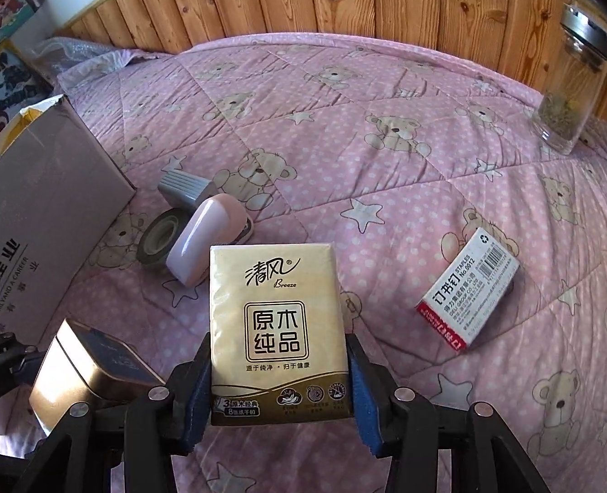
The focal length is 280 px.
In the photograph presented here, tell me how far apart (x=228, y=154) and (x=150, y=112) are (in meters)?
0.192

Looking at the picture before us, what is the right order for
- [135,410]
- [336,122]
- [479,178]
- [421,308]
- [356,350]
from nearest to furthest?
[135,410]
[356,350]
[421,308]
[479,178]
[336,122]

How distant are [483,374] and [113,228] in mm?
297

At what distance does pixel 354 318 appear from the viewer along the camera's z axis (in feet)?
0.490

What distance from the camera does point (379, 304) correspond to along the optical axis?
15.2cm

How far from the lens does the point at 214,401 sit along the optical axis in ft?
0.278

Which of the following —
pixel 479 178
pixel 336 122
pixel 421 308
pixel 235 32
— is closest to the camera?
pixel 421 308

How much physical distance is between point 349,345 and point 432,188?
0.470 feet

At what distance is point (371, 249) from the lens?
0.170 meters

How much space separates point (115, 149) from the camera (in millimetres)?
278

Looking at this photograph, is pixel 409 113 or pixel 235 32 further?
pixel 235 32

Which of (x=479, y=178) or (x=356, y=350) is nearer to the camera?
(x=356, y=350)

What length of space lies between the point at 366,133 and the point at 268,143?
87mm

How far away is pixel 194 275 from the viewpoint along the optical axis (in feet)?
0.509

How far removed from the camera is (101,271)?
18.3 cm

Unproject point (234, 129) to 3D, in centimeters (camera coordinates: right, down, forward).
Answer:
(-6.5, -11.6, 25.3)

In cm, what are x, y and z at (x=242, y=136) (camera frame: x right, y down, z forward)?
(-5.5, -10.4, 24.4)

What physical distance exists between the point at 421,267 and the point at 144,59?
0.700 m

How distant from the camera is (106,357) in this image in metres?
0.087

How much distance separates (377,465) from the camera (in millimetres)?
106

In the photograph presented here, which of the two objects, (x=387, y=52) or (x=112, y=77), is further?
(x=112, y=77)

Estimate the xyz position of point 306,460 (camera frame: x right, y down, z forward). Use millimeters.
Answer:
(4, 107, 112)

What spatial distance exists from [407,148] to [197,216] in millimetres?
174
